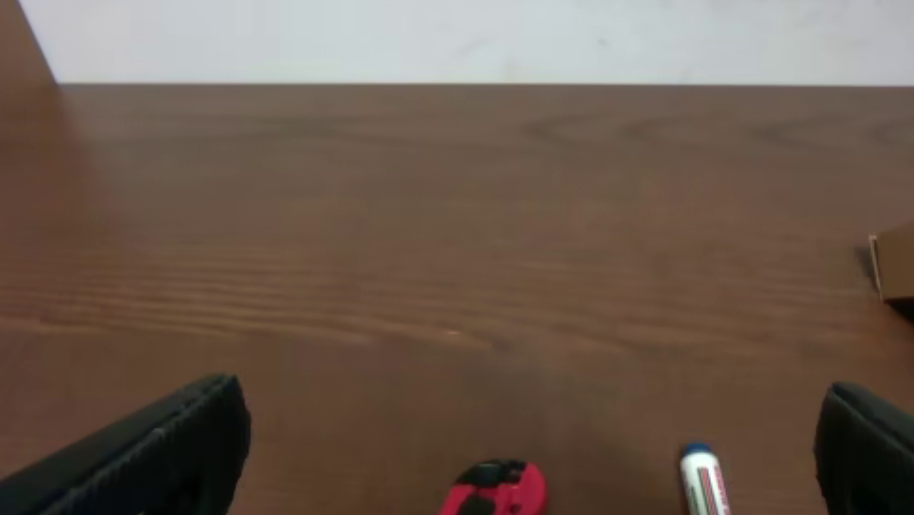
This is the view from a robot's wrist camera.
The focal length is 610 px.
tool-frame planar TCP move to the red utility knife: left: 1.2 centimeters, down: 14.3 centimeters
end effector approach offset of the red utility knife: 9.2 centimeters
